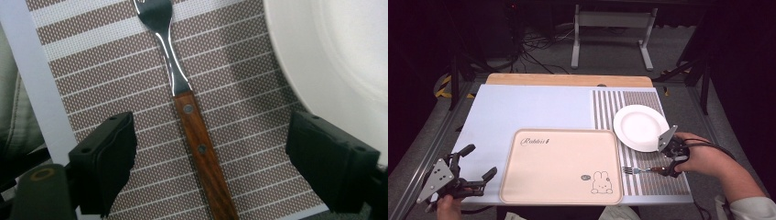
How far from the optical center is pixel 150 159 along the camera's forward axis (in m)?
0.141

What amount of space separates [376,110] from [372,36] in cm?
5.1

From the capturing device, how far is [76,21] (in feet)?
0.429

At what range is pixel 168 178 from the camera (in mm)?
142

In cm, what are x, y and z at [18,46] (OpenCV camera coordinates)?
(-11.7, -4.2, 13.2)

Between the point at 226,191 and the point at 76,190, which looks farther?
the point at 226,191

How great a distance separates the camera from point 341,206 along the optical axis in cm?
6.6

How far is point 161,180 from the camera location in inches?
5.61

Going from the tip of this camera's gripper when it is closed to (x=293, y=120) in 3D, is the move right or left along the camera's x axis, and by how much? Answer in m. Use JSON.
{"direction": "right", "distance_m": 0.037}

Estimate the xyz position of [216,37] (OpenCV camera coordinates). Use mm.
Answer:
(16, -49, 133)

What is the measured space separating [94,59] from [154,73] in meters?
0.042

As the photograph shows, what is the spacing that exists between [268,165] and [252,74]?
6.6 centimetres

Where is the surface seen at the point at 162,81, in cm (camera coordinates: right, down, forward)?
(-2.1, -2.0, 13.6)

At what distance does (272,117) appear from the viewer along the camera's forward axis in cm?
13.9

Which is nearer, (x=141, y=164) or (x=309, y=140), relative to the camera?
(x=309, y=140)

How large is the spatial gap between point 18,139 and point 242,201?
26.9 centimetres

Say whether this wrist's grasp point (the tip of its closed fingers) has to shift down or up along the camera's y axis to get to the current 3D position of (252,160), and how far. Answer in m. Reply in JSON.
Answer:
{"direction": "down", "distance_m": 0.028}

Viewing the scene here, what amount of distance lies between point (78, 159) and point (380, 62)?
0.577 feet

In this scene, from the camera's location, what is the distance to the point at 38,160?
31.9 cm

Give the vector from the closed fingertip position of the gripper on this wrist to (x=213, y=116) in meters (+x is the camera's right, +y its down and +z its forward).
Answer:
(0.005, -0.004, 0.026)

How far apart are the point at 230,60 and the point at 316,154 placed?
0.267ft

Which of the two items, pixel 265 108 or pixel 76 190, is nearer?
pixel 76 190

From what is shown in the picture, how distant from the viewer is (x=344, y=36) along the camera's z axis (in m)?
0.127

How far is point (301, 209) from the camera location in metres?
0.147

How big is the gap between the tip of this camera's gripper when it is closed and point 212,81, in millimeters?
37
